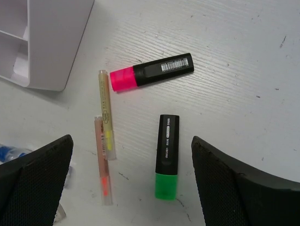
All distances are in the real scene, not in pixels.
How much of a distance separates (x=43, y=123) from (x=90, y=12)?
6.71 inches

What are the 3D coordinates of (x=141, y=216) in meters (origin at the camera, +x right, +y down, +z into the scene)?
(-0.011, 0.137, 0.280)

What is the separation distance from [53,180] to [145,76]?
17.7 centimetres

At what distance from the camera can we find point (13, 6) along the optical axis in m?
0.28

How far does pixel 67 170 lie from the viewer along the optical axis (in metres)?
0.14

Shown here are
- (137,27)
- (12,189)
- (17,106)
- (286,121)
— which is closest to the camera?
(12,189)

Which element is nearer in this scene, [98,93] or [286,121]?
[286,121]

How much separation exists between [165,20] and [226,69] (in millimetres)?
100

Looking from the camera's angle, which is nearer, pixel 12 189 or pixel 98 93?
pixel 12 189

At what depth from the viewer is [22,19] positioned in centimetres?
30.1

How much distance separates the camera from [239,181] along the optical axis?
81 millimetres

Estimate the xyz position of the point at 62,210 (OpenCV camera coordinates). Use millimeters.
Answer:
(-126, 139, 296)

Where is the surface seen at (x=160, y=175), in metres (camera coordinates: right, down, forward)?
(0.012, 0.077, 0.262)

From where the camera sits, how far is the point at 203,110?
268mm

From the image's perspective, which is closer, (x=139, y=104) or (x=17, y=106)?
(x=139, y=104)

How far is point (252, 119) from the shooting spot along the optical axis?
25.8 cm

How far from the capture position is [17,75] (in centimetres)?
30.8

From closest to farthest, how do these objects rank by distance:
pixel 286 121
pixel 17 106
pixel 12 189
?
pixel 12 189, pixel 286 121, pixel 17 106

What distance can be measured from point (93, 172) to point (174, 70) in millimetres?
176

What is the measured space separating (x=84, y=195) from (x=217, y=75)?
239 mm

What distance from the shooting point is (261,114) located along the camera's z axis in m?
0.26

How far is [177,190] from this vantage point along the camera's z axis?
272 millimetres
